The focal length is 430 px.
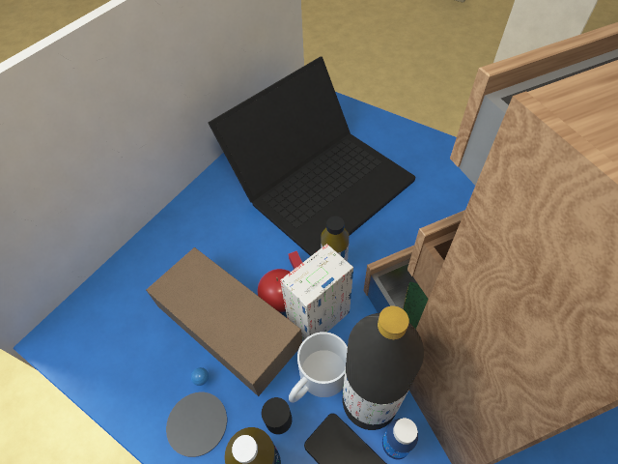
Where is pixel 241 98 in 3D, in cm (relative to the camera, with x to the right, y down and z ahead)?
(-15.6, -31.0, 100.1)

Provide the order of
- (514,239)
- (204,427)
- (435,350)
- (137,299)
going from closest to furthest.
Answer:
(514,239)
(435,350)
(204,427)
(137,299)

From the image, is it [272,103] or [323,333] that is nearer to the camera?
[323,333]

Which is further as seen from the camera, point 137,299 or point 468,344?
point 137,299

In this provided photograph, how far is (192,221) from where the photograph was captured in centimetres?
91.4

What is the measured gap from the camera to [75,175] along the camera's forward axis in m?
0.717

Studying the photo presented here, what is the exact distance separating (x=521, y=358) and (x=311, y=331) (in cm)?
37.7

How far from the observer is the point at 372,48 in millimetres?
2570

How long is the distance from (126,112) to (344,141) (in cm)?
48.4

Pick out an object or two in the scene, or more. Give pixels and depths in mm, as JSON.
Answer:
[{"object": "mug", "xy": [321, 365], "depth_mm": 721}, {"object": "ball", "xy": [200, 376], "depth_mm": 695}, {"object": "box", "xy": [227, 319], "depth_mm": 707}, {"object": "bottle", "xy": [251, 448], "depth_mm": 529}]

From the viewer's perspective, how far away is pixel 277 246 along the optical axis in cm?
86.9

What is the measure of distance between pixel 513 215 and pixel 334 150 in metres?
0.721

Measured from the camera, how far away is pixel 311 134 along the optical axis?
0.975m

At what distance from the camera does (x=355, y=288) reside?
31.80 inches

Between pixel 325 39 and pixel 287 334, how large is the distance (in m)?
2.383

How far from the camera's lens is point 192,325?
70.4 cm

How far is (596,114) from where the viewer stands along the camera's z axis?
0.854ft

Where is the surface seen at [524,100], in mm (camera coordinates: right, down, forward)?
(135, -82, 270)
